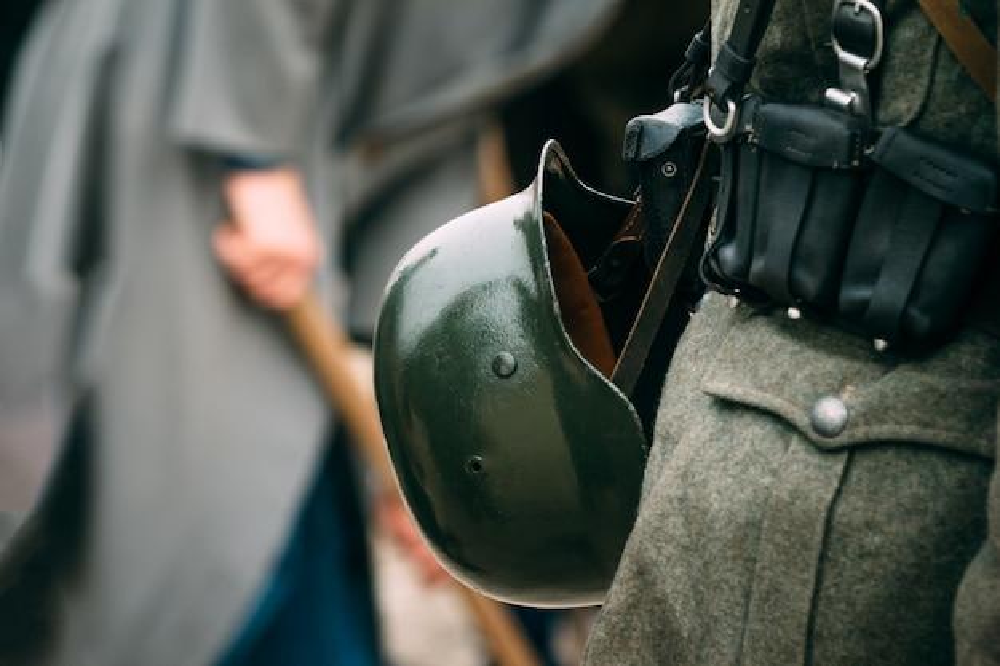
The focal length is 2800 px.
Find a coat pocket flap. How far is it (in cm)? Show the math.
Location: (861, 385)
Endpoints: (711, 363), (996, 408)
Size in pixels = √((996 - 711)² + (408 - 363)²) = 289 px
Physical size ≈ 15.9 cm
Depth = focal length × physical size / size in pixels = 2800 × 15.9 / 289 = 154.0 cm
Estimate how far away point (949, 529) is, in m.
1.500
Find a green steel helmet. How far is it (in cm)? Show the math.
Location: (513, 396)
Endpoints: (526, 604), (545, 147)
Size in pixels = √((545 - 526)² + (604 - 147)²) = 457 px
Physical size ≈ 27.6 cm
Depth = focal length × physical size / size in pixels = 2800 × 27.6 / 457 = 169.1 cm
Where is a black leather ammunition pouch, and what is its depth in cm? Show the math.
Location: (917, 240)
Endpoints: (890, 340), (941, 146)
Size in pixels = √((941 - 890)² + (340 - 146)²) = 201 px
Physical size ≈ 10.9 cm
Depth = focal length × physical size / size in pixels = 2800 × 10.9 / 201 = 151.8 cm
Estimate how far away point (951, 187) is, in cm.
150.0
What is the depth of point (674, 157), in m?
1.695
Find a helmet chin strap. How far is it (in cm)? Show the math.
Location: (666, 275)
Endpoints: (622, 390), (708, 144)
Size in pixels = √((708 - 622)² + (390 - 144)²) = 261 px
Physical size ≈ 15.8 cm
Depth = focal length × physical size / size in pixels = 2800 × 15.8 / 261 = 169.5 cm
